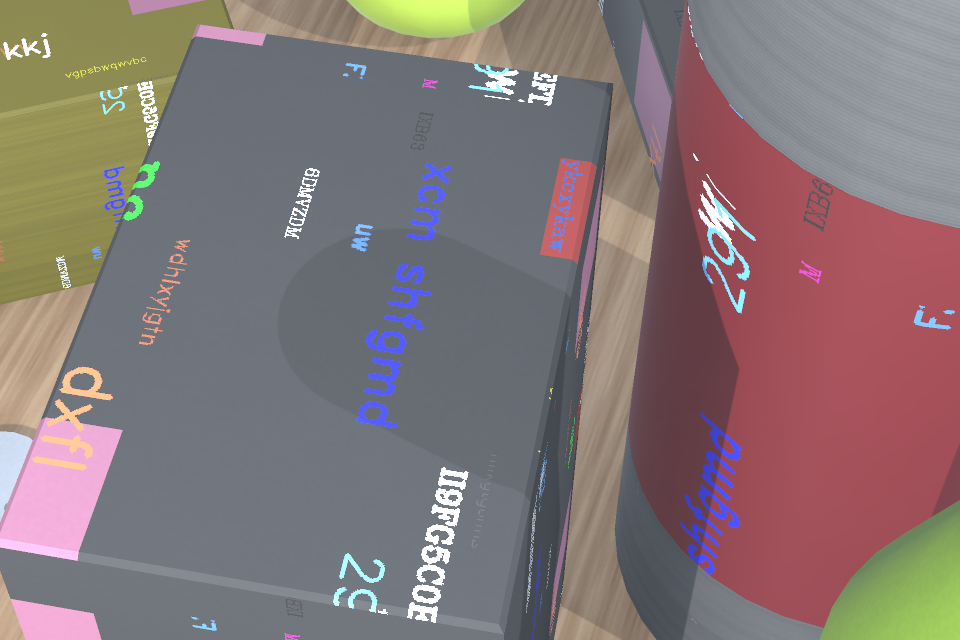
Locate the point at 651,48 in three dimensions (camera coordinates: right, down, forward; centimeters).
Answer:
(4.1, -6.6, 45.7)

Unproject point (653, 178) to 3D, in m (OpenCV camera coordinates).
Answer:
(0.043, -0.035, 0.473)

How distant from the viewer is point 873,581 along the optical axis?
23.4 cm

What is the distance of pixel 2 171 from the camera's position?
412 millimetres

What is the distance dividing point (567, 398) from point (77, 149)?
0.549 ft

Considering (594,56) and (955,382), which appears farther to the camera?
(594,56)

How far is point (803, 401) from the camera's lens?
30.3 cm

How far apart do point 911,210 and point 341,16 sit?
0.893 ft

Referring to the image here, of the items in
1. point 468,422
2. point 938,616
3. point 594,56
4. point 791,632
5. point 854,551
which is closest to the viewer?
point 938,616

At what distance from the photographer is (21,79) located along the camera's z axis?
1.331 ft

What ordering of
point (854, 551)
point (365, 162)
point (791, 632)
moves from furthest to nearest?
point (791, 632)
point (854, 551)
point (365, 162)

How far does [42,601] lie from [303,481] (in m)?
0.037

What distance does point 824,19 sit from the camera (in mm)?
246

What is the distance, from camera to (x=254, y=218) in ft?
0.860

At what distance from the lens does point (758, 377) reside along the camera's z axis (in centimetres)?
30.7

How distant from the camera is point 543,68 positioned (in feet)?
1.627

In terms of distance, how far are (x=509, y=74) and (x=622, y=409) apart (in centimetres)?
16.3

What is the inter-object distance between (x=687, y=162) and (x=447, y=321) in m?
0.064

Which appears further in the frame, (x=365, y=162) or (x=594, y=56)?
(x=594, y=56)

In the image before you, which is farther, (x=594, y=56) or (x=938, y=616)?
(x=594, y=56)

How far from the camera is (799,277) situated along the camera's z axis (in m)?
0.283

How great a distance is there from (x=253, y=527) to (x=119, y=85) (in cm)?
19.5

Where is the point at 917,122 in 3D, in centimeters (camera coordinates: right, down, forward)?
(5.7, -2.6, 24.9)
